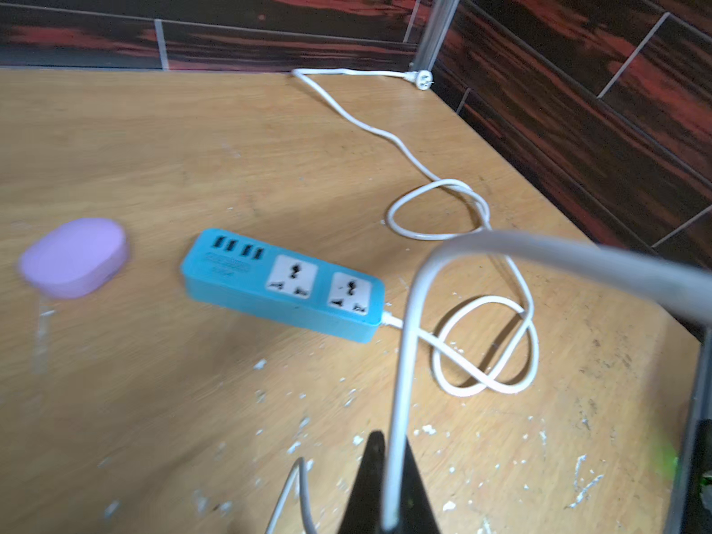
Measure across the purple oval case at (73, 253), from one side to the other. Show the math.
True span ~ 4.8 cm
Edges: (57, 228), (97, 289)
Span in the image = sqrt((97 - 57)**2 + (289 - 228)**2) = 73 px
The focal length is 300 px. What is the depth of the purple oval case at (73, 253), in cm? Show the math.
Distance from the camera = focal length * true span / span in the image = 300 * 4.8 / 73 = 19.7 cm
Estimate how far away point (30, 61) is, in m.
0.323
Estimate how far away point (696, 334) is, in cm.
49.2
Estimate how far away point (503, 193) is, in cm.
51.6
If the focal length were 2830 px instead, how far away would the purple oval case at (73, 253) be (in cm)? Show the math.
Distance from the camera = focal length * true span / span in the image = 2830 * 4.8 / 73 = 186.1 cm
